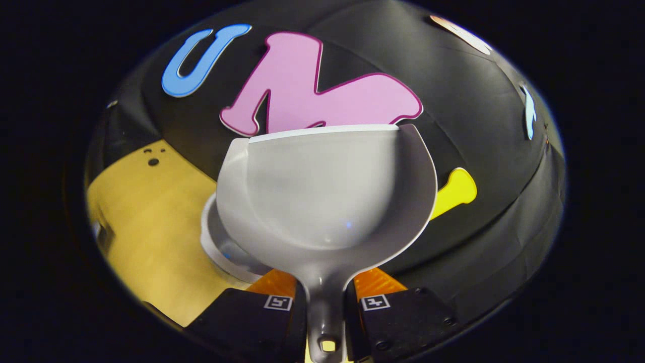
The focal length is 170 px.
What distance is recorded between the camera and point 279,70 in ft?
0.707

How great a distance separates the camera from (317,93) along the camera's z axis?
0.811 feet

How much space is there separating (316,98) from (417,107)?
0.192 metres

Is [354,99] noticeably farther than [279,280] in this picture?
Yes

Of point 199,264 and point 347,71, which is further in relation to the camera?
point 199,264

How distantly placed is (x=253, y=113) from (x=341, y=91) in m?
0.190

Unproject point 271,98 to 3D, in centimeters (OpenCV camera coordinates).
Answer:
(-10.2, -19.2, 26.1)

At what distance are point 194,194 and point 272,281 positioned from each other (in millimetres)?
570

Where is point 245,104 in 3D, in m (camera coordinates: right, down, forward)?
(-0.167, -0.196, 0.273)

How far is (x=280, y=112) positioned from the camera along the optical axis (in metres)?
0.283

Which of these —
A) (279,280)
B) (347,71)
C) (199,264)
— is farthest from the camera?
(199,264)

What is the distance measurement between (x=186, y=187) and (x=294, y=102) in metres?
0.525

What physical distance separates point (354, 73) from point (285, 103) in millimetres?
144

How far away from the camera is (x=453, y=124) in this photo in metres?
0.232

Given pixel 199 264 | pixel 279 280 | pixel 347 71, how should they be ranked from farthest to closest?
pixel 199 264 → pixel 347 71 → pixel 279 280

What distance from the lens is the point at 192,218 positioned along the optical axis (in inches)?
15.34

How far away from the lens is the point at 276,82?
9.25 inches

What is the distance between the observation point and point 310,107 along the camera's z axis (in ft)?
0.884

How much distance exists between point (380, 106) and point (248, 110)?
10.56 inches

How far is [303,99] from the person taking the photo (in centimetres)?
25.9

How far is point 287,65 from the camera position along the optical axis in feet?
0.679

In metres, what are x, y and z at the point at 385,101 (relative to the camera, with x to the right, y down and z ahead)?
(0.111, -0.171, 0.238)
